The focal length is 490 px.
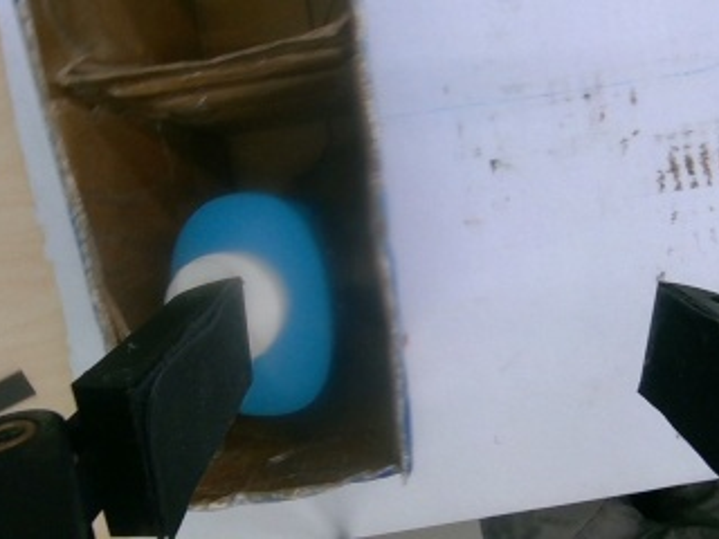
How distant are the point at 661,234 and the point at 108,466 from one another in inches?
14.10

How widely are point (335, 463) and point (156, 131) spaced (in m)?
0.163

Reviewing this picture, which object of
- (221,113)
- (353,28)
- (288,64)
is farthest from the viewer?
(221,113)

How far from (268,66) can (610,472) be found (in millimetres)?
359

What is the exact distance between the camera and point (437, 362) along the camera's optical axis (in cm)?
34.2

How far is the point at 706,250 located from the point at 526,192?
0.137 meters

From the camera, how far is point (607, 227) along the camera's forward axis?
32.5 cm

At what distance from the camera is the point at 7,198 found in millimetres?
349

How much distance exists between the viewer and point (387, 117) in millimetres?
319

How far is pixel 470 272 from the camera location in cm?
33.2

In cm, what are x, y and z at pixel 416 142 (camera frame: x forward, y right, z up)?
(32.1, 3.8, 8.4)

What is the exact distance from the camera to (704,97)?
1.019ft

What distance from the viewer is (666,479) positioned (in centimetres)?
35.0

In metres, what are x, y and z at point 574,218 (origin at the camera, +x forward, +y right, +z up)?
(0.325, 0.147, 0.035)

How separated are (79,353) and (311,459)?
244 millimetres

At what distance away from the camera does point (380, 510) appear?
36.0cm

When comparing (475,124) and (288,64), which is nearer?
(288,64)

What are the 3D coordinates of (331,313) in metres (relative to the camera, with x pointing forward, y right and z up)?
(0.176, -0.010, -0.016)

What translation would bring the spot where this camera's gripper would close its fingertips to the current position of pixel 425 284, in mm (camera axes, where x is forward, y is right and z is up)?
(221, 28, -3)

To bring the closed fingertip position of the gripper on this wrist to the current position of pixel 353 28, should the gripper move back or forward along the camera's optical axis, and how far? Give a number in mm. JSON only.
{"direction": "forward", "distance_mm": 42}

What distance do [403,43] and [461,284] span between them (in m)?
0.163

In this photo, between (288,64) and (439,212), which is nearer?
(288,64)

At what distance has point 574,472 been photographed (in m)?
0.351

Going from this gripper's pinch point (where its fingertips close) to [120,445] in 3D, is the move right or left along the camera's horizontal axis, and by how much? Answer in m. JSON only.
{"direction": "left", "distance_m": 0.050}

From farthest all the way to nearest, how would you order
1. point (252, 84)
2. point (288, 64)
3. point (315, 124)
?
1. point (315, 124)
2. point (252, 84)
3. point (288, 64)

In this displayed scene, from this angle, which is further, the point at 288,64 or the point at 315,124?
the point at 315,124

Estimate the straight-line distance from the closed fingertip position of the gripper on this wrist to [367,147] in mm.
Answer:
70
